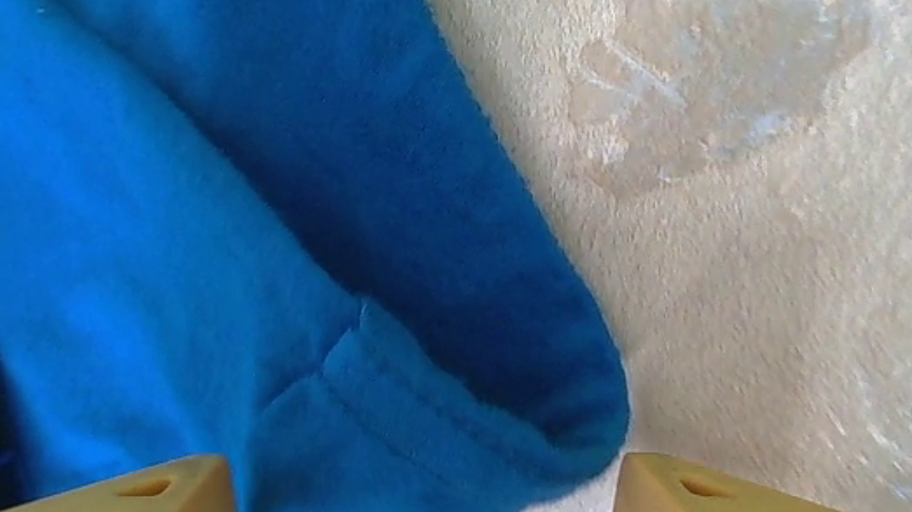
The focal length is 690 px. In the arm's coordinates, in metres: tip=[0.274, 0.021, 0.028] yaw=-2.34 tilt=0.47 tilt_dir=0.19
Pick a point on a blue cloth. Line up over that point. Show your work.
Blue cloth: at (198, 200)
Spot straight below the gripper: (440, 467)
Gap right in the picture: about -0.040 m
Gap up in the picture: about 0.036 m
Picture right, in the arm's axes = (cos(yaw), sin(yaw)) = (cos(-2.34), sin(-2.34)) = (-0.696, -0.718)
Picture up, in the arm's axes = (-sin(yaw), cos(yaw)) = (0.718, -0.696)
Move = gap right * picture right + gap up * picture up = -0.040 * (-0.696, -0.718) + 0.036 * (0.718, -0.696) = (0.054, 0.004) m
New position = tip + move = (0.274, 0.021) + (0.054, 0.004) = (0.328, 0.025) m
Distance to move = sqrt(0.054^2 + 0.004^2) = 0.054 m
Lined up before the move (within 0.02 m)? 0.054 >= 0.02, so no
